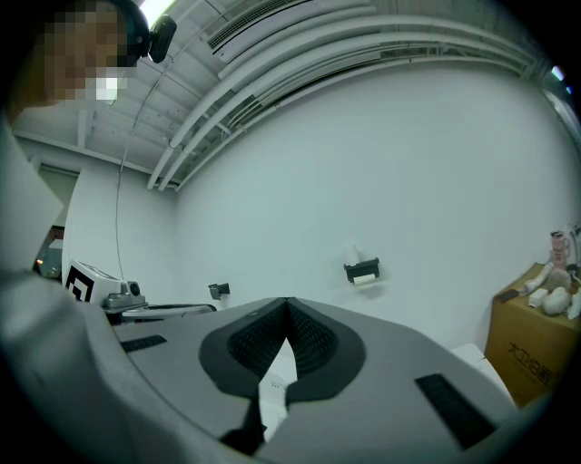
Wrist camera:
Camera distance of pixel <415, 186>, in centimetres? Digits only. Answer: 62
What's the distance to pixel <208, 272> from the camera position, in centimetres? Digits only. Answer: 128
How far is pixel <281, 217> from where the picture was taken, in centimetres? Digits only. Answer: 97
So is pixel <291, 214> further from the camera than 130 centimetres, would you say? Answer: no
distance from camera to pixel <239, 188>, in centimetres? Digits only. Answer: 122
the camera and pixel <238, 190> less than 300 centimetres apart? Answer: yes
